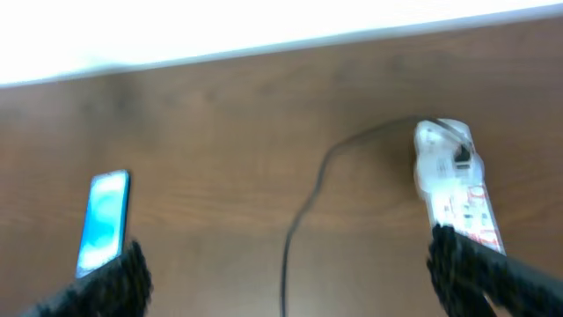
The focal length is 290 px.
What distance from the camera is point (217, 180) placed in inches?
18.14

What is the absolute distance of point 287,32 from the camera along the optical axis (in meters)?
0.529

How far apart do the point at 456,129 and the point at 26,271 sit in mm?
702

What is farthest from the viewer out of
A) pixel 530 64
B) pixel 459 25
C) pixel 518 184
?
pixel 459 25

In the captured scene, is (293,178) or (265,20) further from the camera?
(265,20)

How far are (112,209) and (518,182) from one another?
597mm

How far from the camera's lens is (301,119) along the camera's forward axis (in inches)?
18.63

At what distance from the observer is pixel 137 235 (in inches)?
17.78

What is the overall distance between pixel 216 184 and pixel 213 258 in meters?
0.113

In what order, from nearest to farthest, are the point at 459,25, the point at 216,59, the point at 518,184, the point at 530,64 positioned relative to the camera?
the point at 518,184 < the point at 530,64 < the point at 459,25 < the point at 216,59

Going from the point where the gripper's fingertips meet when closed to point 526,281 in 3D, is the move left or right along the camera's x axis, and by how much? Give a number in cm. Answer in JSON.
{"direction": "right", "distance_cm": 5.3}

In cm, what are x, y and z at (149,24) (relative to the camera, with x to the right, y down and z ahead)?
(-24.0, -24.7, 52.7)

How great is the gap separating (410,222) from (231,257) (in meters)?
0.248

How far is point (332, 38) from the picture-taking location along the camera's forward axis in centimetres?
53.0

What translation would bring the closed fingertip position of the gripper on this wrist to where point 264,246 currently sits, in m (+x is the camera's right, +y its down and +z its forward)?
(-0.021, 0.090, 0.307)

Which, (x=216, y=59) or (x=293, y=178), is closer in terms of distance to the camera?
(x=293, y=178)

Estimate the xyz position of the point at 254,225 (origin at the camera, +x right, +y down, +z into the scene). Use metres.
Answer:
(-0.036, 0.100, 0.417)

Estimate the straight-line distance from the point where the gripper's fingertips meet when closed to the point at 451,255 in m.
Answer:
0.052

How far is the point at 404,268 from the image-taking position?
35.2 centimetres

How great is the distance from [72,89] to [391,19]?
678 millimetres

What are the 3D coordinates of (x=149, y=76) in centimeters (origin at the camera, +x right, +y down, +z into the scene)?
(-27.1, -17.0, 59.6)

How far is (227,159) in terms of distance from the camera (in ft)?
1.550

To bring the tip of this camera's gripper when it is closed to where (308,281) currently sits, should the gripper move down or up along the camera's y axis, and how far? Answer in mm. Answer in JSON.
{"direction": "down", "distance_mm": 127}

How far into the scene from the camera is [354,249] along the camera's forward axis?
374 millimetres

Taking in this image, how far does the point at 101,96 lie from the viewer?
1.979ft

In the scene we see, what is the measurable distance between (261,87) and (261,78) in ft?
0.067

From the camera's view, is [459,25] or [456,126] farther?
[459,25]
